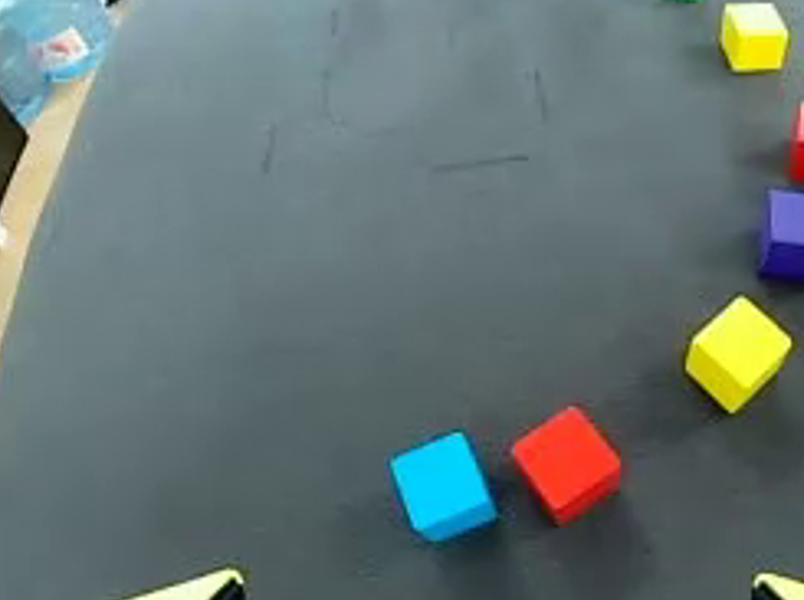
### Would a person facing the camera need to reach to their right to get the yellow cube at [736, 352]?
no

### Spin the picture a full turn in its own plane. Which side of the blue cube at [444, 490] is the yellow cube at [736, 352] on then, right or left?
right

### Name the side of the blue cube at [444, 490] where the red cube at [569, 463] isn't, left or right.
left

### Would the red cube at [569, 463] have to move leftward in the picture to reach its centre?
yes

